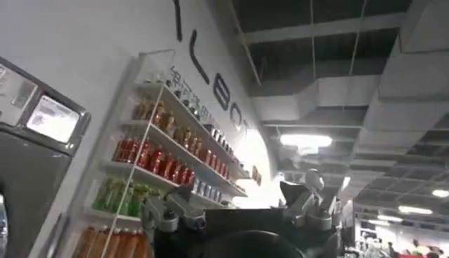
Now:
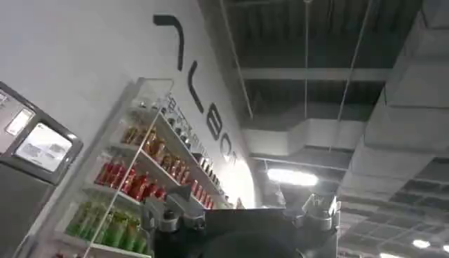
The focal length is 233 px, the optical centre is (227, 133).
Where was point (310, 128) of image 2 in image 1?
[320, 88]
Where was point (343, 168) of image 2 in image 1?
[357, 126]
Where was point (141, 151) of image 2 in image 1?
[151, 125]
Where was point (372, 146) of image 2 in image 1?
[386, 99]
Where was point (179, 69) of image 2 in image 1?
[179, 40]
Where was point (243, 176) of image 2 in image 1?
[256, 144]
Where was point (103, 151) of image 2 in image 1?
[115, 129]
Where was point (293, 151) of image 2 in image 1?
[305, 114]
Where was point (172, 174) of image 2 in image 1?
[185, 146]
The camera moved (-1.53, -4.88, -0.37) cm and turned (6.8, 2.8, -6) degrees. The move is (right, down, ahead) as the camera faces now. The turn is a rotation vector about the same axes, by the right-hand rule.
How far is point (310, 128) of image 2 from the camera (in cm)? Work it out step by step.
Same point in image 1: (320, 88)
Lens distortion: small
With the camera's turn undone = (320, 88) rotated by (-6.8, -2.8, 6) degrees = (309, 126)
Disparity in y = 126 - 128 = -2 px, too small to triangulate
Depth by eye ~ 490.2 cm
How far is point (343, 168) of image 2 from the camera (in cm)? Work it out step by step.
Same point in image 1: (357, 126)
Lens distortion: small
With the camera's turn undone = (357, 126) rotated by (-6.8, -2.8, 6) degrees = (342, 166)
Disparity in y = 166 - 168 = -2 px, too small to triangulate
Depth by eye ~ 535.3 cm
